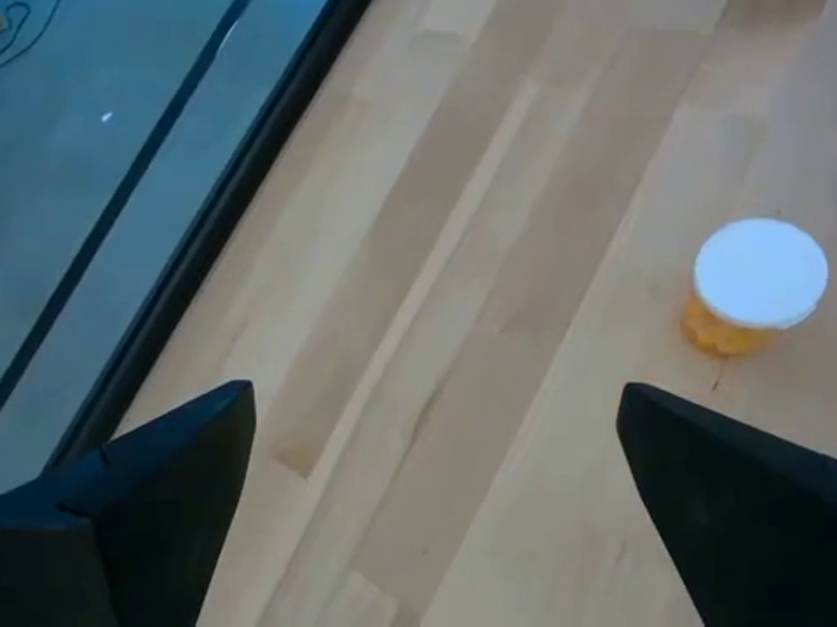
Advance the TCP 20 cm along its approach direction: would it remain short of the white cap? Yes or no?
No.
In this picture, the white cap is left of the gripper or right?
Right.
